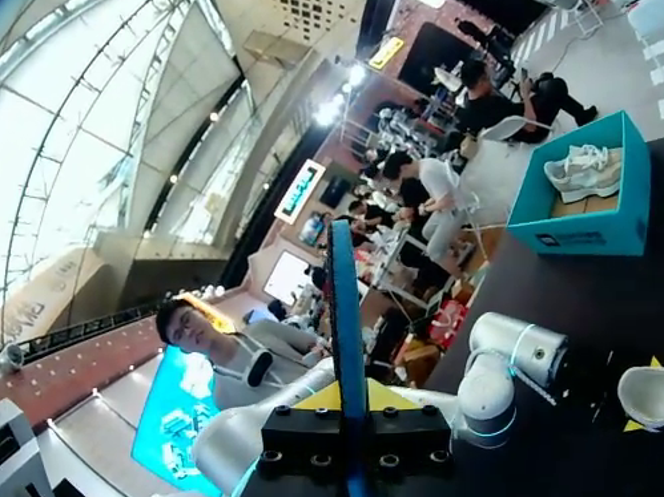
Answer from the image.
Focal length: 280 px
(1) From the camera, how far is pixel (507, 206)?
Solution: I'd say 2274 millimetres.
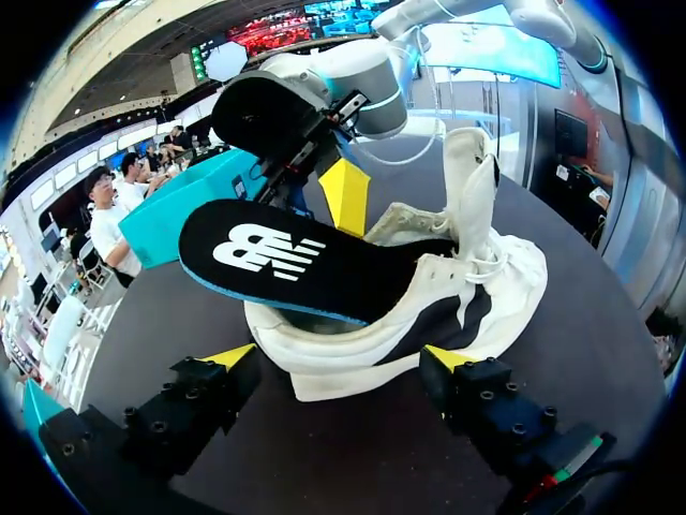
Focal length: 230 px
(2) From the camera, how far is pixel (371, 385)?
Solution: I'd say 159 millimetres.
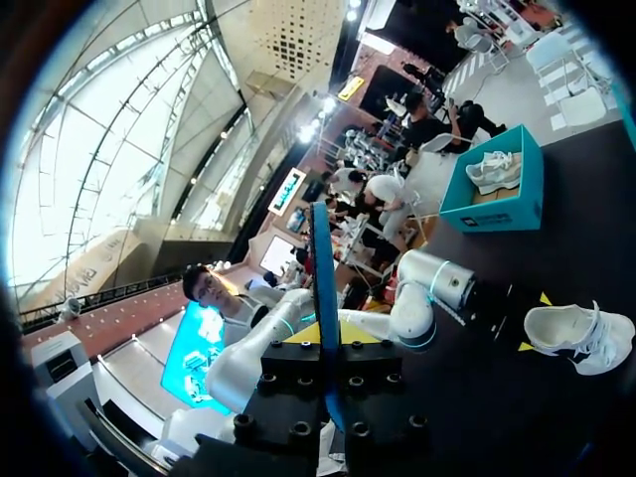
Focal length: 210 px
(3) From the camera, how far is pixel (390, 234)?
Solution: I'd say 2305 millimetres.
